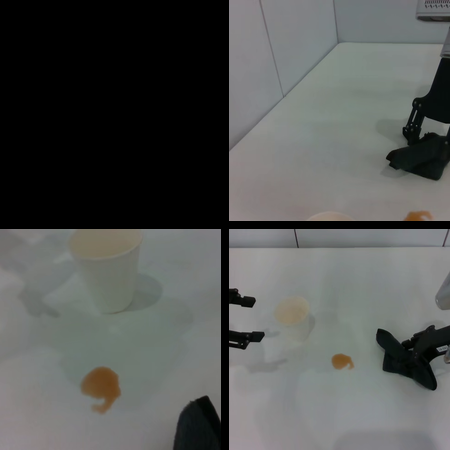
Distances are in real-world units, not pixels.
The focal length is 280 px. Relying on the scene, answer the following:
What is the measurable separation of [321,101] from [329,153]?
18.8 cm

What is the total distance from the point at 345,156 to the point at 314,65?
41.2cm

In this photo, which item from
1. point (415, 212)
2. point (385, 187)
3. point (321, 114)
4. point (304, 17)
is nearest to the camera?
point (415, 212)

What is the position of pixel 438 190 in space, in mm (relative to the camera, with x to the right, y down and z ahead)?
(146, 118, 414)

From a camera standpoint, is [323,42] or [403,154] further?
[323,42]

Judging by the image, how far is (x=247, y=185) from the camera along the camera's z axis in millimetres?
460

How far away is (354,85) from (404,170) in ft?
1.04

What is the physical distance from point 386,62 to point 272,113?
0.38 m

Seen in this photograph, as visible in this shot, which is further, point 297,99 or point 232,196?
point 297,99

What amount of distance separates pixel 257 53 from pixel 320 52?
0.31 metres

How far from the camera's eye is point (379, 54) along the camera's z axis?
34.38 inches

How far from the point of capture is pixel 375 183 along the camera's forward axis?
0.44 meters

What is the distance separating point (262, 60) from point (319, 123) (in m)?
0.18

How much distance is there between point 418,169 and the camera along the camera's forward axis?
440 millimetres

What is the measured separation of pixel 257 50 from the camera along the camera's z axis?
0.58 meters

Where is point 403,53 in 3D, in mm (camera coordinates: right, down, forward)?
(196, -175, 864)

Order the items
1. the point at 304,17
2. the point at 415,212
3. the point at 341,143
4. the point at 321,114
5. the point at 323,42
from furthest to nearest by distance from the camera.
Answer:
the point at 323,42 → the point at 304,17 → the point at 321,114 → the point at 341,143 → the point at 415,212

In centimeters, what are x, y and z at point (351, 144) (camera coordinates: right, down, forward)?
(2.2, 6.3, 52.2)

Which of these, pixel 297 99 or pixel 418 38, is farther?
pixel 418 38

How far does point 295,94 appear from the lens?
706 millimetres

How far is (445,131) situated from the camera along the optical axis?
0.53 meters

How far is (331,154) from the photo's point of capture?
503 millimetres

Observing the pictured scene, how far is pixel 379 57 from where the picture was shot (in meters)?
0.85
